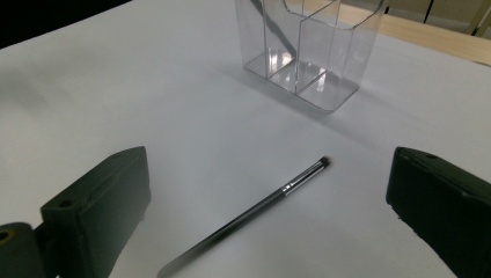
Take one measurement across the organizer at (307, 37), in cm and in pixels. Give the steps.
Physical size ≈ 13.1 cm
Edges: (242, 56), (368, 56)
Apparent size = 368 - 242 = 126 px
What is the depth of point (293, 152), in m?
0.217
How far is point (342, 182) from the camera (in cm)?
19.5
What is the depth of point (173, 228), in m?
0.183
